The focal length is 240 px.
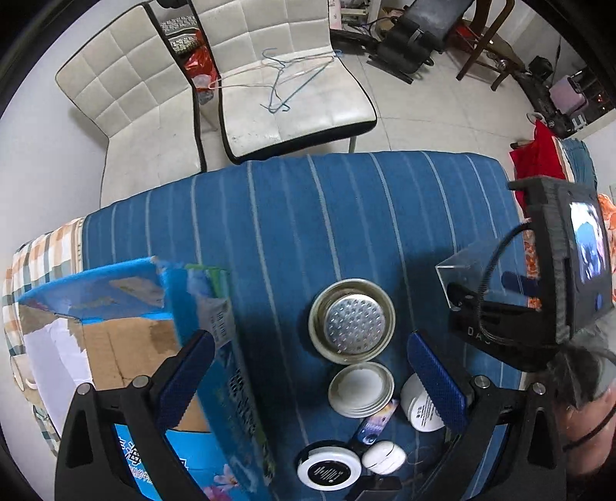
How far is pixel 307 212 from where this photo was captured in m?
0.24

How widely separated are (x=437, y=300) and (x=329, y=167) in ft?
0.63

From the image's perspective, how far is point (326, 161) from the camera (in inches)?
9.67

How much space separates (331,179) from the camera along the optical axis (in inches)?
9.63

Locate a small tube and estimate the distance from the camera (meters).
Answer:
[375, 422], 0.218 meters

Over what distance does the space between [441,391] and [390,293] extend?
6.68 inches

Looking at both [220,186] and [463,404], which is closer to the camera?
[463,404]

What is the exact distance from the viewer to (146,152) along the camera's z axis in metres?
0.53

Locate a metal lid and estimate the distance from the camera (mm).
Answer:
(361, 389), 213 mm

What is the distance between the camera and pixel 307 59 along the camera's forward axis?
527 millimetres

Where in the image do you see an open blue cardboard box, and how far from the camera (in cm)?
[115,339], 22.1 cm

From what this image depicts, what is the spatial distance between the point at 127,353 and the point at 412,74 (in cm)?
170.6

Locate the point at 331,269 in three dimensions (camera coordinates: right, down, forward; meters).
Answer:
(0.024, 0.008, 0.240)

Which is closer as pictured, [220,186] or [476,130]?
[220,186]

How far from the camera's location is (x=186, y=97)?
53.8 centimetres

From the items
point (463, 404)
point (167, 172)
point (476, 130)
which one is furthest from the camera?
point (476, 130)

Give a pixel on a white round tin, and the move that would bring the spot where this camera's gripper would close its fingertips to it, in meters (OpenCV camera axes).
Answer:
(421,408), offset (0.120, 0.121, 0.062)

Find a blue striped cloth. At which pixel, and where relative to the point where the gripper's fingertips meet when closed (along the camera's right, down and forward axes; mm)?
(346, 215), offset (41, -83, 112)

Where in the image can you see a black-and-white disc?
(329, 470)

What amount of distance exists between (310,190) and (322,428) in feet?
0.90

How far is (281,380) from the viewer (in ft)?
0.77

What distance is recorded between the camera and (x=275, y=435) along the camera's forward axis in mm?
229

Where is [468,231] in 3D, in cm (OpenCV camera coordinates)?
(19.7, -3.7, 23.9)
